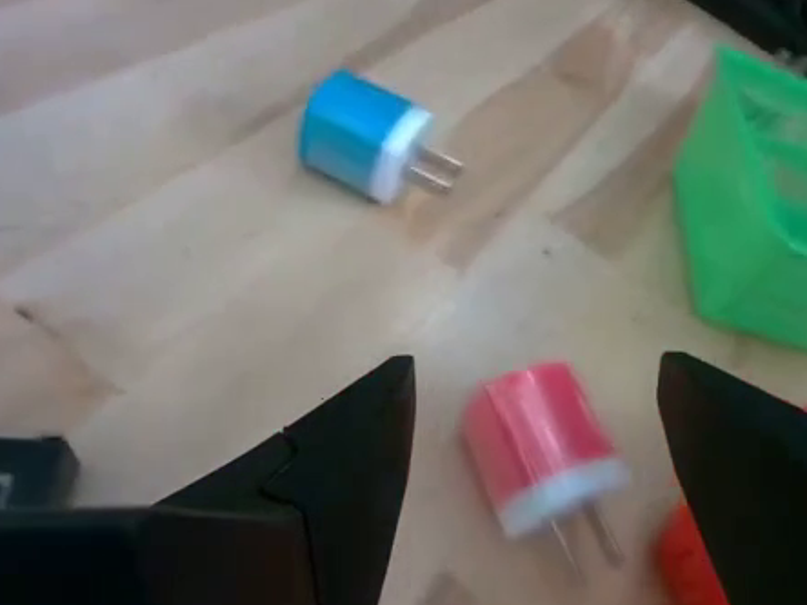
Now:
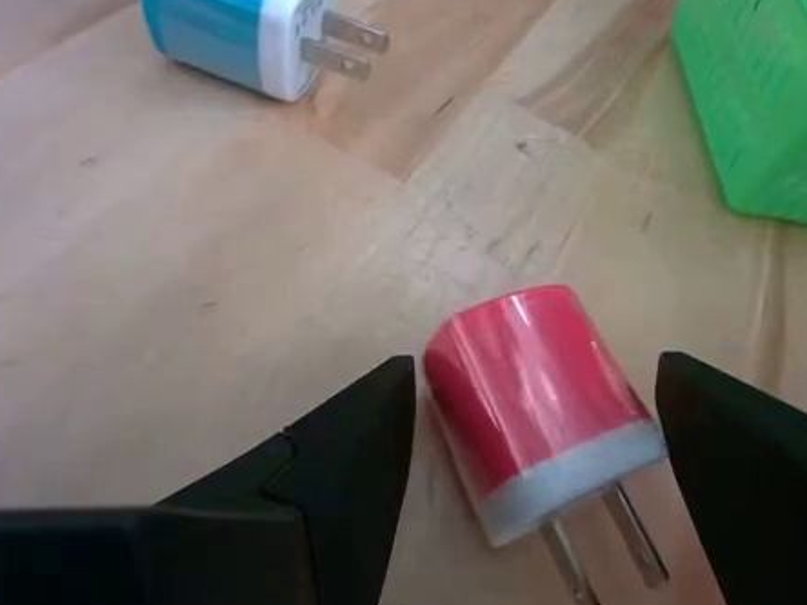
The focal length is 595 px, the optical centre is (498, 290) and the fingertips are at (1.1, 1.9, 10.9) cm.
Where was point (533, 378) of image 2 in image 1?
[539, 424]
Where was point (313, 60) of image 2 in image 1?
[407, 179]
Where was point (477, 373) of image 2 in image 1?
[503, 417]
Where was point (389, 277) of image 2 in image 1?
[444, 342]
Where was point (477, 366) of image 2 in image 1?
[504, 413]
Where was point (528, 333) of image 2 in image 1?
[535, 394]
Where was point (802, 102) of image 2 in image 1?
[754, 253]
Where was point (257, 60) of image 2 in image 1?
[370, 176]
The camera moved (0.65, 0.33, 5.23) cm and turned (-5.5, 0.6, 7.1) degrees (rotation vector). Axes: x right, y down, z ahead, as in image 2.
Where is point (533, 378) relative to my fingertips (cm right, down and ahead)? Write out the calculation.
Match in image 1: (539, 424)
Lens distortion: small
Corrected for the turn = (539, 424) rotated by (5.5, -0.6, -7.1) degrees = (545, 360)
Disparity in y = 360 - 378 = -18 px
Pixels from centre = 360 - 290 = 70 px
Depth = (focal length × move down - pixels from centre × move ahead) / disparity = (595 × 0.33 - 70 × 5.23) / (-18) = (196.35 - 366.1) / (-18) = -169.75 / (-18) = 9.4 cm
Right of the camera = (x - centre x) × depth / focal length = (533 - 498) × 9.4 / 595 = 0.6 cm
Down from the camera = (y - centre y) × depth / focal length = (378 - 290) × 9.4 / 595 = 1.4 cm
From the fingertips = (right, down, depth) - fingertips = (0.6, 1.4, 9.4) - (1.1, 1.9, 10.9) = (-0.5, -0.5, -1.5) cm
Between the fingers? yes
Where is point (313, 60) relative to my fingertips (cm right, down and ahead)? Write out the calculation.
Match in image 1: (407, 179)
Lens distortion: small
Corrected for the turn = (407, 179) rotated by (5.5, -0.6, -7.1) degrees = (382, 131)
Disparity in y = 131 - 60 = 71 px
Pixels from centre = 131 - 290 = -159 px
Depth = (focal length × move down - pixels from centre × move ahead) / disparity = (595 × 0.33 - (-159) × 5.23) / 71 = (196.35 - (-831.57)) / 71 = 1027.92 / 71 = 14.5 cm
Right of the camera = (x - centre x) × depth / focal length = (313 - 498) × 14.5 / 595 = -4.5 cm
Down from the camera = (y - centre y) × depth / focal length = (60 - 290) × 14.5 / 595 = -5.6 cm
From the fingertips = (right, down, depth) - fingertips = (-4.5, -5.6, 14.5) - (1.1, 1.9, 10.9) = (-5.6, -7.5, 3.6) cm
Between the fingers? no
